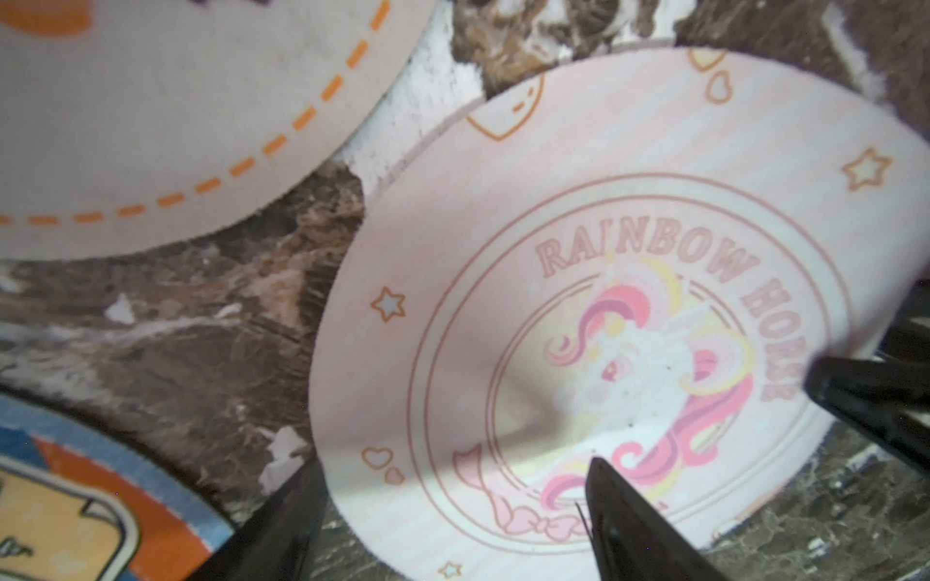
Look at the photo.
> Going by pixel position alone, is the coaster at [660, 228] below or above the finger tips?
Above.
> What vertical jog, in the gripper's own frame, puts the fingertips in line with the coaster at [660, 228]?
Up: 6 cm.
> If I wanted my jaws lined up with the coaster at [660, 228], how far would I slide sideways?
Right: 5 cm.
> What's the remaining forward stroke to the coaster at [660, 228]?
2 cm.
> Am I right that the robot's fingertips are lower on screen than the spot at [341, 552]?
No.
